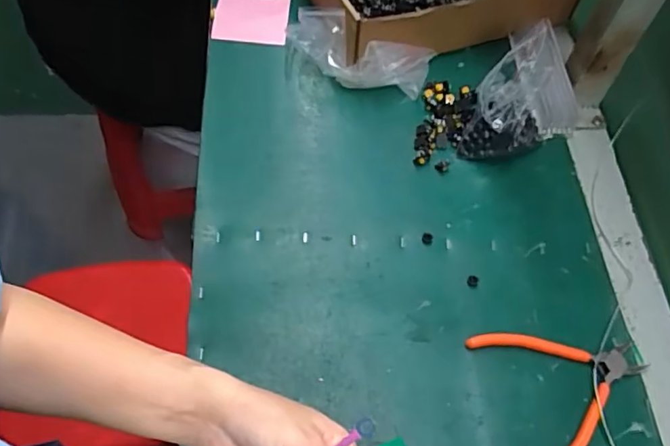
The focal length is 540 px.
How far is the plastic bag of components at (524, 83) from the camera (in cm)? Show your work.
Edge pixels: (527, 29), (527, 152)
True size: about 12.1 cm
Size in the image = 152 - 29 = 123 px
Depth = focal length * true size / size in the image = 540 * 12.1 / 123 = 53.1 cm
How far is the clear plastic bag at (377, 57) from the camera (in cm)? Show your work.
Edge pixels: (289, 26), (425, 83)
True size: about 16.1 cm
Size in the image = sqrt((425 - 289)^2 + (83 - 26)^2) = 147 px
Depth = focal length * true size / size in the image = 540 * 16.1 / 147 = 59.1 cm
